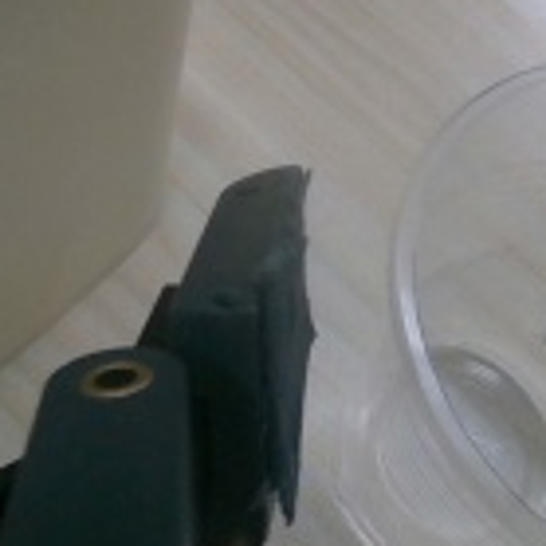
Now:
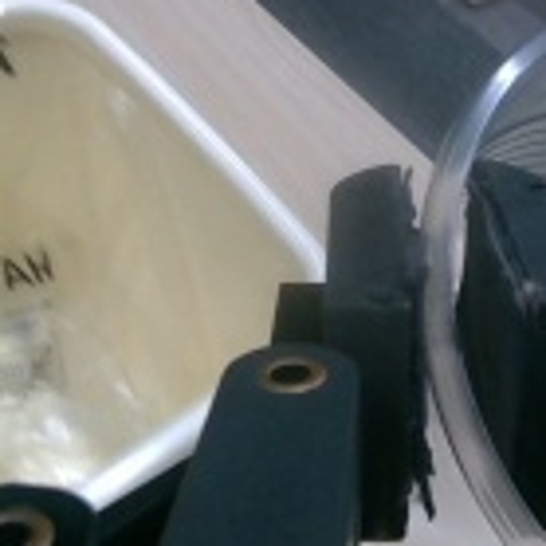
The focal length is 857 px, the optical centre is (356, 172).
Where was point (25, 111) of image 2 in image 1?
out of view
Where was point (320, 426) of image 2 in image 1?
on the gripper
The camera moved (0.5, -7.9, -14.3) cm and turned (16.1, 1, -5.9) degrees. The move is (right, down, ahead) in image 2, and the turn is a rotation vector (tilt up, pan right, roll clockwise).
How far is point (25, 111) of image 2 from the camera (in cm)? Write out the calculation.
In image 1: out of view, so can't triangulate
Estimated depth ≈ 30.1 cm
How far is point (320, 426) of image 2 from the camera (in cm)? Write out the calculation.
In image 1: it moves with the camera, so can't triangulate
Estimated depth ≈ 6.3 cm
